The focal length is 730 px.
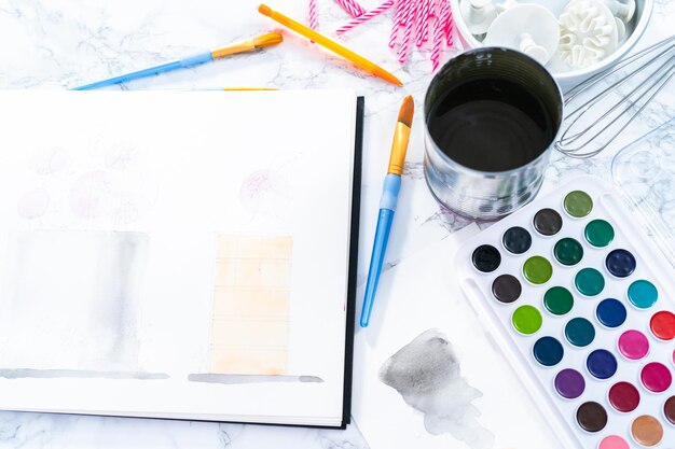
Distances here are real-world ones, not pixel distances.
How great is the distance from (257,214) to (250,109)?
0.36ft

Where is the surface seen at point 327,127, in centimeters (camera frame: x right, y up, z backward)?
(-1, 10, -72)

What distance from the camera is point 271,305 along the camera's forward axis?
70 centimetres

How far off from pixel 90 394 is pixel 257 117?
312 millimetres

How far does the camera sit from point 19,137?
0.75 m

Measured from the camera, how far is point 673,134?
0.73 metres

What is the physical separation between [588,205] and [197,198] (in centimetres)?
38

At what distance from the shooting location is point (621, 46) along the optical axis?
25.6 inches

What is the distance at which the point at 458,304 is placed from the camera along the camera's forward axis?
0.70 m

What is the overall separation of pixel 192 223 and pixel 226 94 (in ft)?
0.45

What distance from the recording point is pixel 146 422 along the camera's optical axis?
0.71m

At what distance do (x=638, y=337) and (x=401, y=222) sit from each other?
0.25 metres

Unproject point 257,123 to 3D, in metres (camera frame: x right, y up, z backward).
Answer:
(-0.08, 0.10, -0.73)

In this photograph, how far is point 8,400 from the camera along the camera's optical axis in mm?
705

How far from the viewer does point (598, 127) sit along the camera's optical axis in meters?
0.73

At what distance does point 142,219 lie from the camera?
2.36 feet

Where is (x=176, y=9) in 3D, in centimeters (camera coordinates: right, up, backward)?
(-18, 23, -80)

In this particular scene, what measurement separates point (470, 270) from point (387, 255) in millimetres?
82
